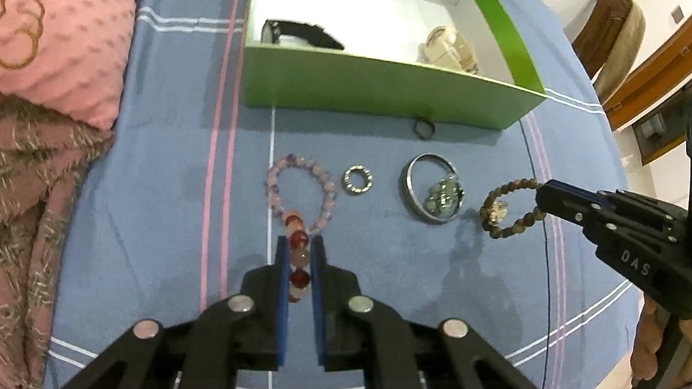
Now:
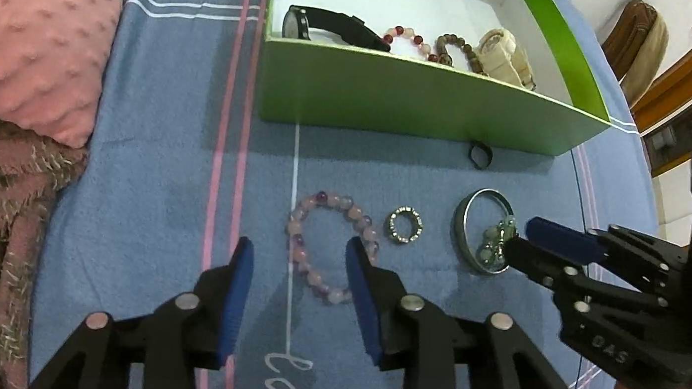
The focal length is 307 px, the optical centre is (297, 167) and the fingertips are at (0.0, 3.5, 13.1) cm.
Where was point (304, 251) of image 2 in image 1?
[279, 197]
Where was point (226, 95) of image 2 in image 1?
[219, 88]
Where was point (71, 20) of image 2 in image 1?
[101, 33]
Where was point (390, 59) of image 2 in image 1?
[346, 56]
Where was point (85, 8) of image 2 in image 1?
[109, 23]
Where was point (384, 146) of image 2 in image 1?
[342, 122]
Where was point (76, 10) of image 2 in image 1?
[103, 25]
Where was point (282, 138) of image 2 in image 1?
[262, 118]
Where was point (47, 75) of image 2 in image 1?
[85, 73]
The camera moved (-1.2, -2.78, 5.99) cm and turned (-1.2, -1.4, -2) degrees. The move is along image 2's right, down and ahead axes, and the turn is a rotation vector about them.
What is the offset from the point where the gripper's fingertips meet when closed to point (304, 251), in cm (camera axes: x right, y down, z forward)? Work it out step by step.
Match in image 1: (279, 197)
Lens distortion: small
With the camera's turn undone = (279, 197) rotated by (1.2, 1.4, 2) degrees = (286, 190)
Shift in y = 190 - 251 = -61 px
Pixels from centre = 190 - 167 = 23 px
Depth = (focal length * move down - pixels from centre * move ahead) / shift = (307 * (-2.78) - 23 * 5.99) / (-61) = (-853.46 - 137.77) / (-61) = -991.23 / (-61) = 16.2 cm
Right of the camera = (x - centre x) * depth / focal length = (304 - 297) * 16.2 / 307 = 0.4 cm
Down from the camera = (y - centre y) * depth / focal length = (251 - 167) * 16.2 / 307 = 4.4 cm
From the fingertips = (right, down, depth) - fingertips = (0.4, 4.4, 16.2) - (0.0, 3.5, 13.1) = (0.4, 0.9, 3.1) cm
Between the fingers? no
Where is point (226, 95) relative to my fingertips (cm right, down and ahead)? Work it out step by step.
Match in image 1: (219, 88)
Lens distortion: too large to triangulate
Depth: about 18.9 cm
Right of the camera: about -4.5 cm
Down from the camera: about -4.6 cm
From the fingertips = (right, down, depth) - fingertips = (-4.5, -4.6, 18.9) - (0.0, 3.5, 13.1) = (-4.5, -8.1, 5.8) cm
Between the fingers? no
